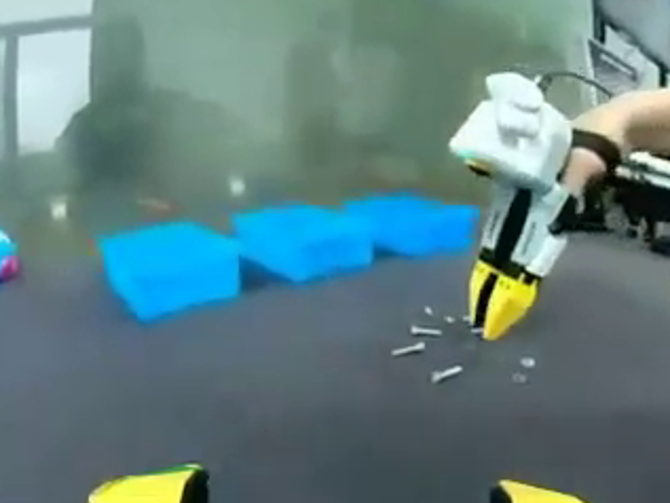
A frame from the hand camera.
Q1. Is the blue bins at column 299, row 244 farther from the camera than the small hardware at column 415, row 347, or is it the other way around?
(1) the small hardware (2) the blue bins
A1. 2

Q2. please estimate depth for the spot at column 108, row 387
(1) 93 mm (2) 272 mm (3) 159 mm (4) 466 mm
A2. 2

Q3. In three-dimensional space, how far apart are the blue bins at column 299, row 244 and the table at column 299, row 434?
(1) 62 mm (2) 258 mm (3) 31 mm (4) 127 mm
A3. 2

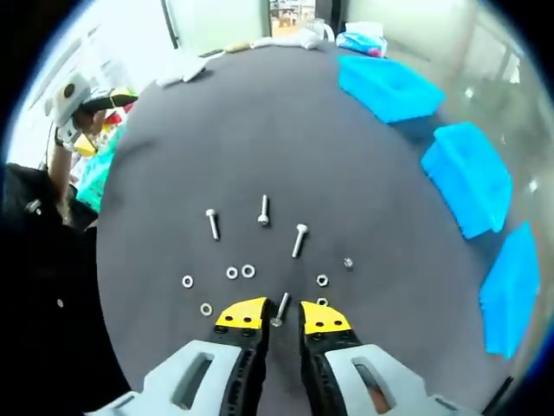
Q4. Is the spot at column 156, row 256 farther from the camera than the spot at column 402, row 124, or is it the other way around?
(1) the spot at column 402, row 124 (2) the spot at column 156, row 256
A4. 1

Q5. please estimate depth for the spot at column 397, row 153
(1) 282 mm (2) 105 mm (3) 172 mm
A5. 3

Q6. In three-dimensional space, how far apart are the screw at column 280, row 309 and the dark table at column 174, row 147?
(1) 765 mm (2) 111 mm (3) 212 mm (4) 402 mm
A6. 3

